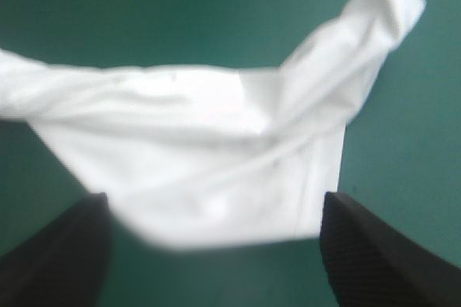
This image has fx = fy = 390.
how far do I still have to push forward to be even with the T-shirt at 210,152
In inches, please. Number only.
6.8
